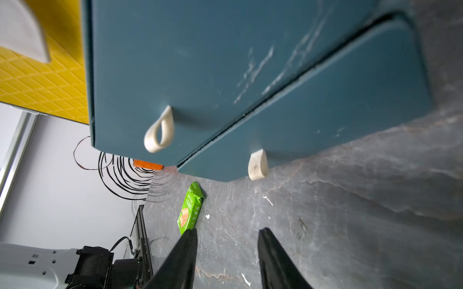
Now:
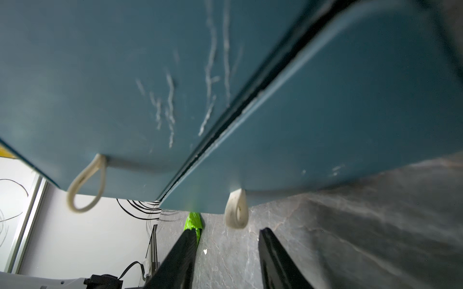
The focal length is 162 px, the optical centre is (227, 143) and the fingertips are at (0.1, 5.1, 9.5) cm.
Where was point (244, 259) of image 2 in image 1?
[250, 213]
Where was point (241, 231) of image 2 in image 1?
[246, 194]
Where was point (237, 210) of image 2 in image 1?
[262, 165]
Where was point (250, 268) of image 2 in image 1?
[256, 219]
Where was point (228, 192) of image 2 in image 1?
[251, 154]
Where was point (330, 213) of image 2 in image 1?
[327, 169]
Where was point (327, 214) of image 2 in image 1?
[324, 170]
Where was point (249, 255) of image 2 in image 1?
[255, 210]
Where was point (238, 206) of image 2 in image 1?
[263, 162]
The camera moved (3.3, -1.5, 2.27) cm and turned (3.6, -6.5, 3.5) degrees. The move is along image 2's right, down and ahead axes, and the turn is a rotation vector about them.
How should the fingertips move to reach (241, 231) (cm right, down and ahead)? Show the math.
In image 1: (246, 194)
Lens distortion: small
Without the rotation = (246, 194) rotated by (-3.6, 6.5, -3.5) degrees = (269, 205)
Shift in x = 269 − 241 = 28 px
Pixels from centre = 269 − 227 = 42 px
Depth = (focal length × move right − pixels from centre × move ahead) / shift = (162 × 3.3 − 42 × 2.27) / 28 = (534.6 − 95.34) / 28 = 439.26 / 28 = 15.7 cm
Right of the camera ≈ 1.4 cm
Down from the camera ≈ 7.9 cm
From the fingertips = (right, down, depth) − fingertips = (1.4, 7.9, 15.7) − (0.1, 5.1, 9.5) = (1.3, 2.8, 6.2) cm
Between the fingers? no
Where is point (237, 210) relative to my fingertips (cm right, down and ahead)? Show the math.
In image 1: (262, 165)
Lens distortion: small
Without the rotation = (262, 165) rotated by (-3.6, 6.5, -3.5) degrees = (284, 174)
Shift in x = 284 − 237 = 47 px
Pixels from centre = 284 − 227 = 57 px
Depth = (focal length × move right − pixels from centre × move ahead) / shift = (162 × 3.3 − 57 × 2.27) / 47 = (534.6 − 129.39) / 47 = 405.21 / 47 = 8.6 cm
Right of the camera ≈ 0.5 cm
Down from the camera ≈ 3.3 cm
From the fingertips = (right, down, depth) − fingertips = (0.5, 3.3, 8.6) − (0.1, 5.1, 9.5) = (0.4, -1.8, -0.9) cm
Between the fingers? no
